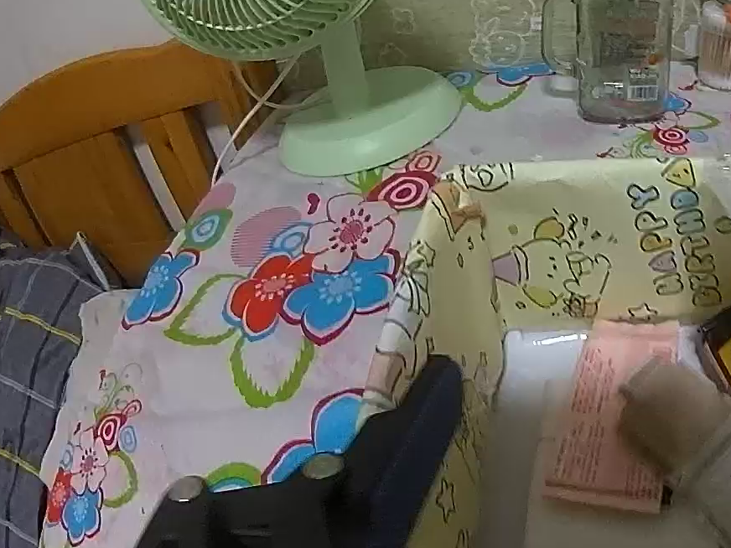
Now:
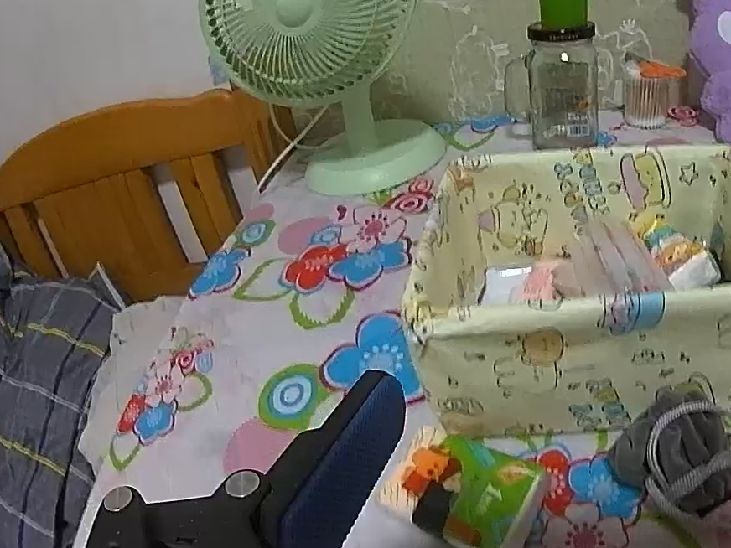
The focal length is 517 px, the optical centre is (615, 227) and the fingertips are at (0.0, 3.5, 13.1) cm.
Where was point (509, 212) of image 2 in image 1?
[544, 256]
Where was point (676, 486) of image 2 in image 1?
out of view
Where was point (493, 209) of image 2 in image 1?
[517, 252]
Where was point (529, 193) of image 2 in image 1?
[580, 230]
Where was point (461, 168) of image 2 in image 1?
[461, 189]
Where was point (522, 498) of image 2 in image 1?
out of view
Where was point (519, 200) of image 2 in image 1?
[562, 240]
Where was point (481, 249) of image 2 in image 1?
[497, 310]
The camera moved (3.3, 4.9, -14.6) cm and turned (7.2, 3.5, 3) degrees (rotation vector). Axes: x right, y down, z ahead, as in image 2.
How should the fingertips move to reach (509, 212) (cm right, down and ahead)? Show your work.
In image 1: (544, 256)
Lens distortion: small
Without the rotation = (544, 256) rotated by (-7.2, -3.5, -3) degrees = (513, 327)
Parallax in y = 327 − 212 = 115 px
Pixels from centre = 327 − 227 = 100 px
Depth = (focal length × move down − pixels from centre × move ahead) ÷ parallax = (517 × 4.9 − 100 × (-14.6)) ÷ 115 = (2533.3 − (-1460)) ÷ 115 = 3993.3 ÷ 115 = 34.7 cm
Right of the camera = (x − centre x) × depth ÷ focal length = (509 − 615) × 34.7 ÷ 517 = -7.1 cm
Down from the camera = (y − centre y) × depth ÷ focal length = (212 − 227) × 34.7 ÷ 517 = -1.0 cm
Offset = (right, down, depth) − fingertips = (-7.1, -1.0, 34.7) − (0.0, 3.5, 13.1) = (-7.1, -4.5, 21.6) cm
Between the fingers? no
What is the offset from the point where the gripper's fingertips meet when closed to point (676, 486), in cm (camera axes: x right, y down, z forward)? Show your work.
In image 1: out of view, so can't triangulate
Depth ≈ 20.7 cm
Right of the camera ≈ 2.7 cm
Down from the camera ≈ 11.4 cm
Offset = (right, down, depth) − fingertips = (2.7, 11.4, 20.7) − (0.0, 3.5, 13.1) = (2.7, 7.9, 7.6) cm
Between the fingers? no
